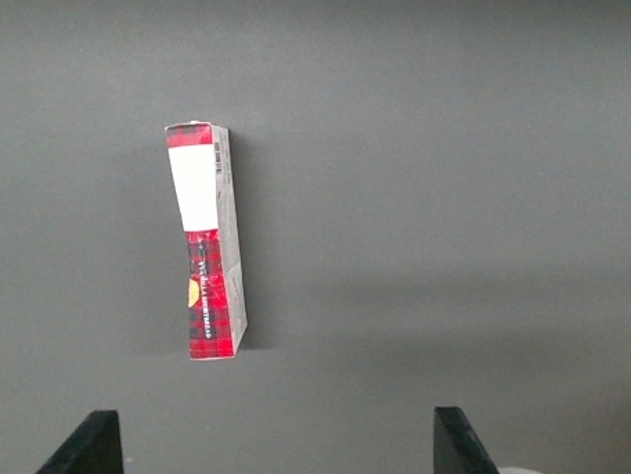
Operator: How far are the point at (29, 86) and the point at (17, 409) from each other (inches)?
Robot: approx. 13.1 inches
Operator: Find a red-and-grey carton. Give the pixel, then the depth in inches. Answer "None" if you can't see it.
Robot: (206, 248), 18.9 inches
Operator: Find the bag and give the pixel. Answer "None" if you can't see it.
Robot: None
